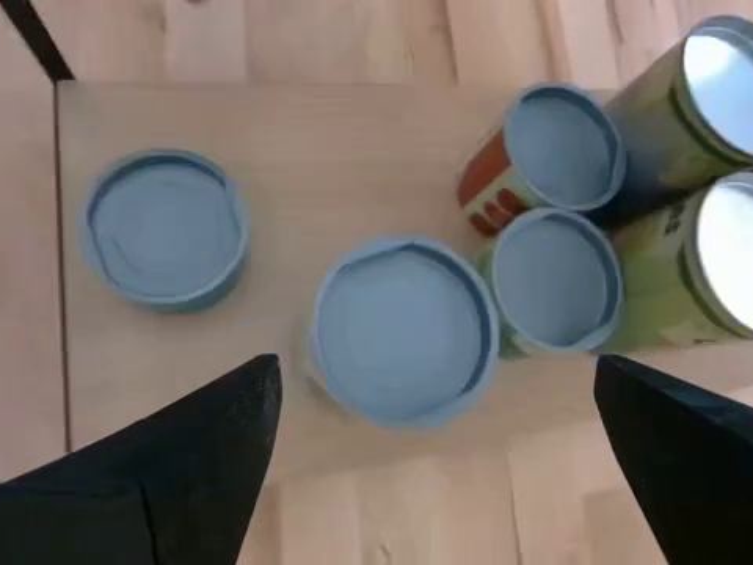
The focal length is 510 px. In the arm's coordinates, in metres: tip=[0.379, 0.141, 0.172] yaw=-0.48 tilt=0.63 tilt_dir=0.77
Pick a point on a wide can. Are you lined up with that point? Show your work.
Wide can: pixel (402, 328)
Where the gripper would land if it went straight down: (389, 385)
Offset right in the picture ≈ 0.004 m
Offset up in the picture ≈ 0.018 m
Picture right, in the arm's axes = (cos(yaw), sin(yaw)) = (cos(-0.48), sin(-0.48)) = (0.887, -0.462)
Picture up, in the arm's axes = (-sin(yaw), cos(yaw)) = (0.462, 0.887)
Move = offset right * picture right + offset up * picture up = 0.004 * (0.887, -0.462) + 0.018 * (0.462, 0.887) = (0.012, 0.014) m
Goal = tip + move = (0.379, 0.141) + (0.012, 0.014) = (0.391, 0.155) m
Length of the move = sqrt(0.012^2 + 0.014^2) = 0.018 m
Lined up (within 0.02 m)? 0.018 < 0.02, so yes
